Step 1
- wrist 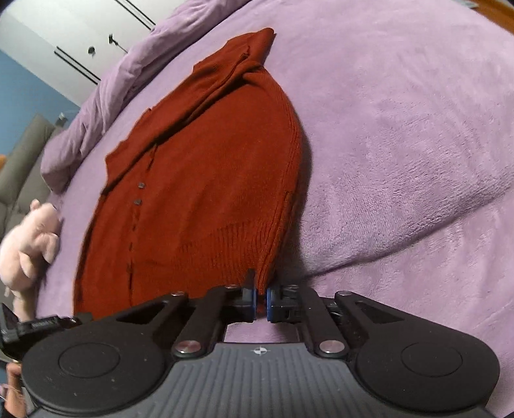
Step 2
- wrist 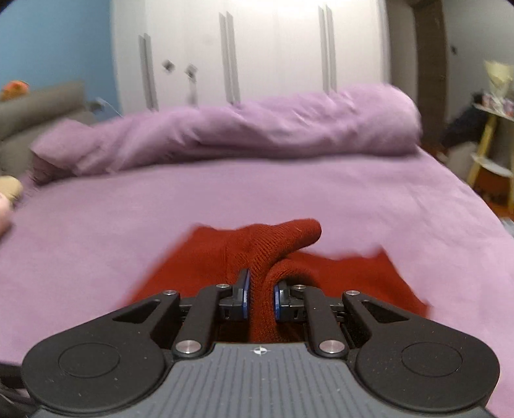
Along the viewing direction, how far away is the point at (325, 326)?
64 millimetres
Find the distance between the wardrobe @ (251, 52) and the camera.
1666 millimetres
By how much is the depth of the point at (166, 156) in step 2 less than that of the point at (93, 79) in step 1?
1034 millimetres
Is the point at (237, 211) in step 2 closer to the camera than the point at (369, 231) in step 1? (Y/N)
N
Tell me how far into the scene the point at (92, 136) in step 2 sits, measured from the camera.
787 millimetres
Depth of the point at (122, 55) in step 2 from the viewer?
1769 millimetres
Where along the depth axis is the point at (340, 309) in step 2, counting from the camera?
84 millimetres
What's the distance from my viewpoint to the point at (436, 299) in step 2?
209 millimetres
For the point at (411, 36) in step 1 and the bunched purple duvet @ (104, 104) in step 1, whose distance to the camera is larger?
the bunched purple duvet @ (104, 104) in step 1
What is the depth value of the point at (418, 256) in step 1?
117 millimetres
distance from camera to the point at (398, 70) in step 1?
151 millimetres
